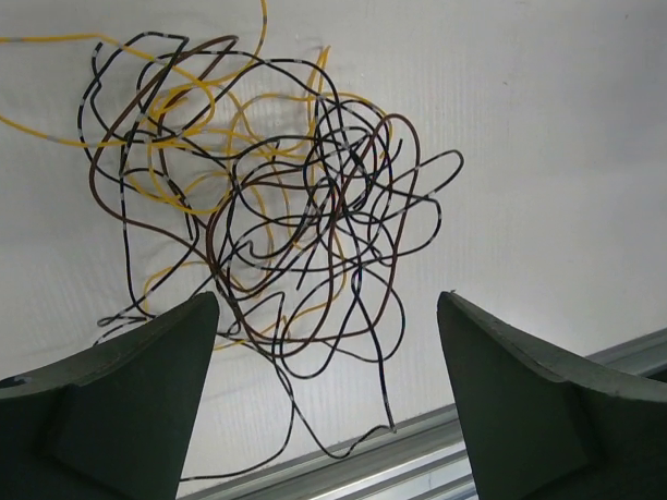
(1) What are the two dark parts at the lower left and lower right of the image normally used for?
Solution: Grasping and holding objects
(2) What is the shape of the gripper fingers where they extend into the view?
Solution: Tapered, narrowing towards the tips
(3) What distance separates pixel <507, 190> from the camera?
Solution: 0.280 m.
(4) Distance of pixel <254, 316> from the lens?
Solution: 0.241 m.
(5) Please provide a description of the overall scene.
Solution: A tangled heap of thin, flexible strands in black, brown and yellow lies on a pale, flat surface. Two dark gripper fingers extend into the view from the lower left and lower right. A grey, ridged strip runs along the lower edge of the surface.
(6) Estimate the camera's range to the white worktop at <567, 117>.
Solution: 0.279 m.
